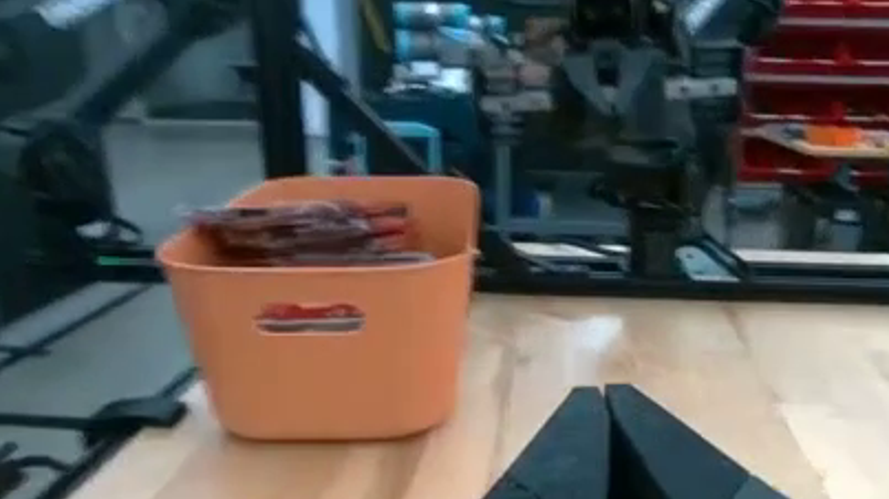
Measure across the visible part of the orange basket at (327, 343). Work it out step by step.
Actual size ≈ 16.2 cm
Opposite edges: (179, 309), (466, 309)
Size in pixels = 466 - 179 = 287 px
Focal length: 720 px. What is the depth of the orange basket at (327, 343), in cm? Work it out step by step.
Distance from the camera = focal length · actual size / size in pixels = 720 · 16.2 / 287 = 40.6 cm
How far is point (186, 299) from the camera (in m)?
0.393
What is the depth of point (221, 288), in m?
0.385
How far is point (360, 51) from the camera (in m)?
3.785
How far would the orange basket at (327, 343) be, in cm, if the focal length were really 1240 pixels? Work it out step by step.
Distance from the camera = focal length · actual size / size in pixels = 1240 · 16.2 / 287 = 70.0 cm
